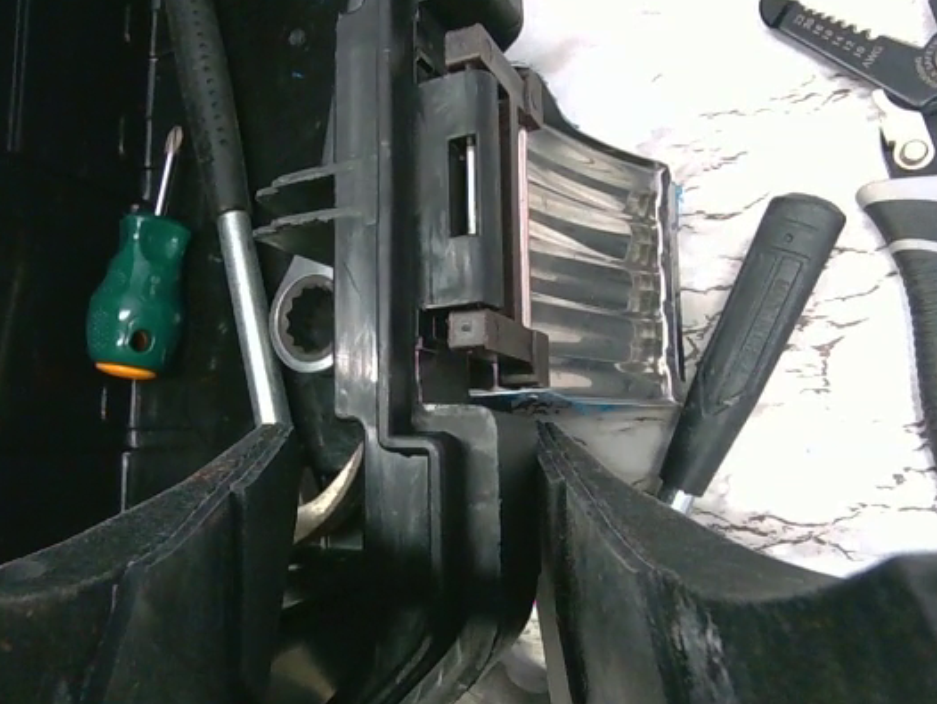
What's the forward offset of the green screwdriver at pixel [136, 291] from the fingertips along the tool axis (millimetres)?
Approx. 98 mm
right shift needed to reach the green screwdriver at pixel [136, 291]? Answer yes or no.
No
Is the robot's tool lined up with the translucent latch at pixel [585, 264], allowing 22 mm of error? Answer yes or no.
No
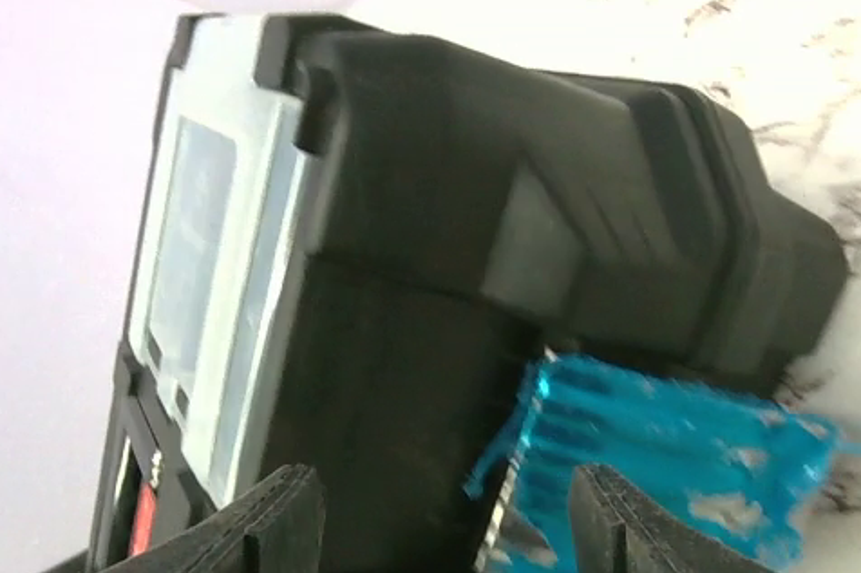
What's the forward offset of the teal latch at pixel [670, 458] from the fingertips along the tool axis (millimetres)?
Approx. 21 mm
right shift needed to reach the teal latch at pixel [670, 458]? Answer yes or no.
Yes
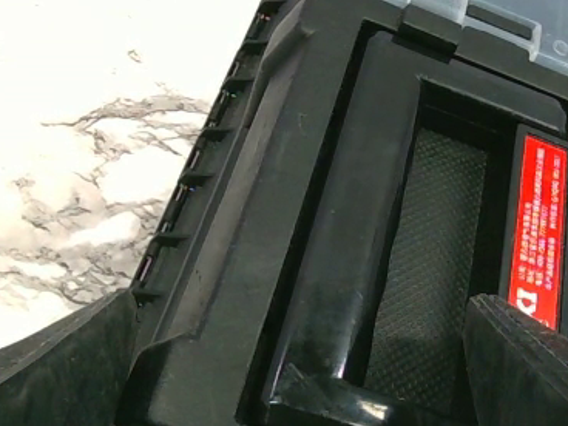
What's the forward offset of the black handle at pixel [341, 275] from the fingertips along the tool axis (millimetres)?
Approx. 9 mm
